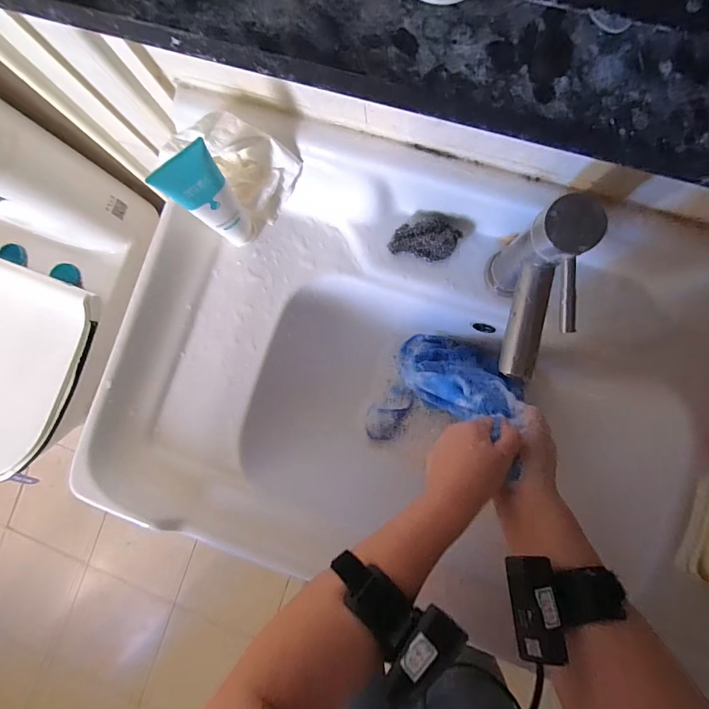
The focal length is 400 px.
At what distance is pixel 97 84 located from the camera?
50.7 centimetres

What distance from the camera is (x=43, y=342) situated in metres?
0.942

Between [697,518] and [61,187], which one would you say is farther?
[61,187]

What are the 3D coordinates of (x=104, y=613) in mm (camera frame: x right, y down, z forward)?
(-804, 832, 1294)

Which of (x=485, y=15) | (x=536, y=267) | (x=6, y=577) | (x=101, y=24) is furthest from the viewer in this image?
(x=6, y=577)

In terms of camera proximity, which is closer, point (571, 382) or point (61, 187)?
point (571, 382)

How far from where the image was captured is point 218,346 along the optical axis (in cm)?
49.4

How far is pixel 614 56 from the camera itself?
0.165 meters

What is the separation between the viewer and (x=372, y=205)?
0.462 meters

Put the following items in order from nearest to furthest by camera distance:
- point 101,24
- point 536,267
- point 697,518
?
point 101,24 → point 536,267 → point 697,518

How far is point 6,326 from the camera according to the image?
91.4 centimetres

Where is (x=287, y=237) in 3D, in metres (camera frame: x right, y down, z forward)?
(-0.083, -0.145, 0.493)

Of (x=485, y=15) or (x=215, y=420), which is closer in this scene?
(x=485, y=15)

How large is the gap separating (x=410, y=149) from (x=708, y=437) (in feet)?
1.424

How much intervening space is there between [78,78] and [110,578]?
1.396 metres

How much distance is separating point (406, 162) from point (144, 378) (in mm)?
386

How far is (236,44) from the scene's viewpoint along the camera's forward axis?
7.30 inches

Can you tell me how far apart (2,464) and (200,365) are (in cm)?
76.4

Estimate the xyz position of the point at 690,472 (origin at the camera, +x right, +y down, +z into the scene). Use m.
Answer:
(0.362, 0.128, 0.431)

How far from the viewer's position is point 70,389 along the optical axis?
2.752ft

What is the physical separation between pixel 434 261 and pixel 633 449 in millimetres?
329

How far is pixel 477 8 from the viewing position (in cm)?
17.2

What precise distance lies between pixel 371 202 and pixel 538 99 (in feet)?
1.008
